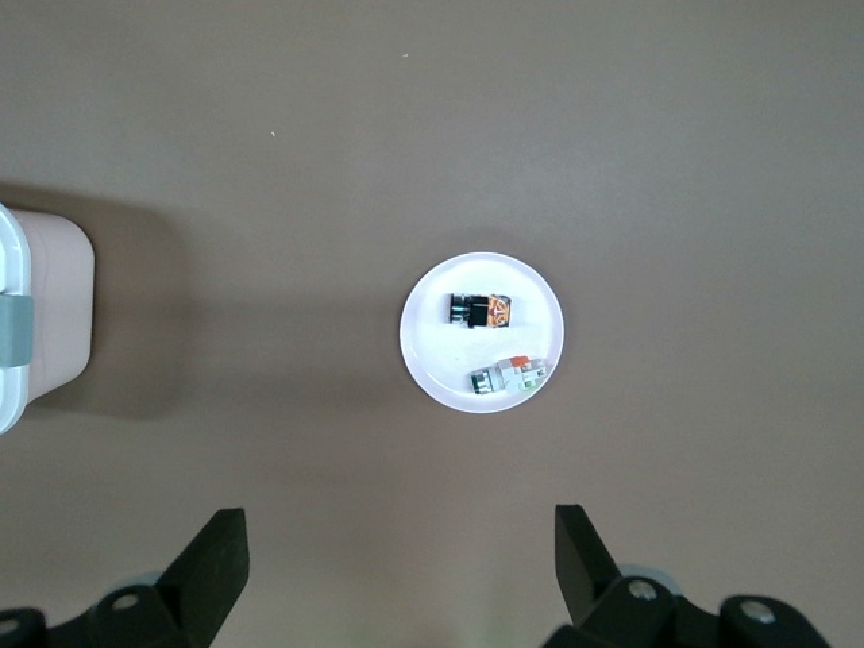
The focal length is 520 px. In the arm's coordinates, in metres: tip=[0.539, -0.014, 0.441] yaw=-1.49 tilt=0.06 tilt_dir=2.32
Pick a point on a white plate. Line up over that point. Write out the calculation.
White plate: pixel (442, 351)
Going straight down, the gripper lands at: (441, 318)
Error right in the image ~ 0.001 m
Error up in the image ~ -0.039 m
Image right, in the arm's axes = (cos(yaw), sin(yaw)) = (cos(-1.49), sin(-1.49)) = (0.081, -0.997)
Image up, in the arm's axes = (-sin(yaw), cos(yaw)) = (0.997, 0.081)
Move = error right * image right + error up * image up = 0.001 * (0.081, -0.997) + (-0.039) * (0.997, 0.081) = (-0.039, -0.004) m
New position = tip + move = (0.539, -0.014) + (-0.039, -0.004) = (0.500, -0.018) m
Length of the move = sqrt((-0.039)**2 + (-0.004)**2) = 0.039 m
Lined up to begin with (within 0.02 m)? 0.039 >= 0.02, so no
